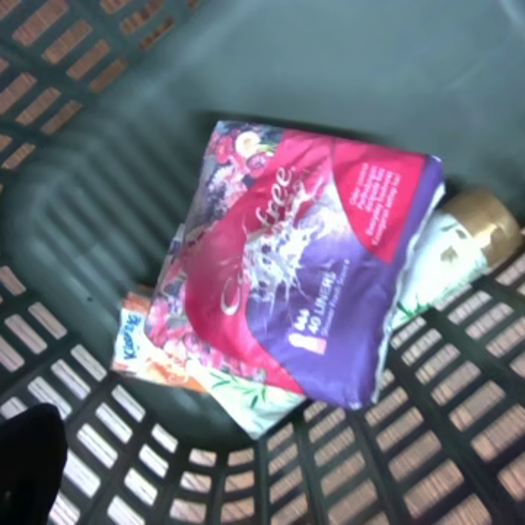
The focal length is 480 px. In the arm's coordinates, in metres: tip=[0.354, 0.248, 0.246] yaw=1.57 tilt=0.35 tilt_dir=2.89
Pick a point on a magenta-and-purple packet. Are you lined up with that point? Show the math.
Magenta-and-purple packet: pixel (296, 263)
Spot straight below the gripper: (279, 301)
Error right in the picture ≈ 0.009 m
Error up in the picture ≈ 0.018 m
Picture right, in the arm's axes = (cos(yaw), sin(yaw)) = (cos(1.57), sin(1.57)) = (0.001, 1.000)
Picture up, in the arm's axes = (-sin(yaw), cos(yaw)) = (-1.000, 0.001)
Move = error right * picture right + error up * picture up = 0.009 * (0.001, 1.000) + 0.018 * (-1.000, 0.001) = (-0.018, 0.009) m
New position = tip + move = (0.354, 0.248) + (-0.018, 0.009) = (0.336, 0.257) m
Distance to move = sqrt((-0.018)^2 + 0.009^2) = 0.02012 m
Lined up (within 0.02 m)? 0.02012 >= 0.02, so no
